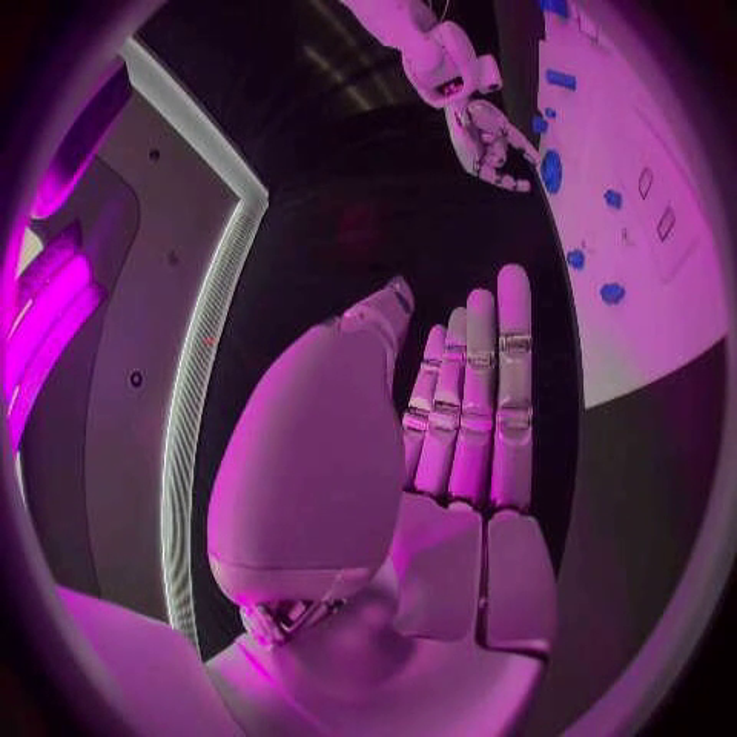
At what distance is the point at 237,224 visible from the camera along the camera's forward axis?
93.1 cm

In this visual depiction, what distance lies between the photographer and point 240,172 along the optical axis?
0.896 m

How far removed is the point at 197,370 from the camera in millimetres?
826

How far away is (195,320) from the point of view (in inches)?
32.15
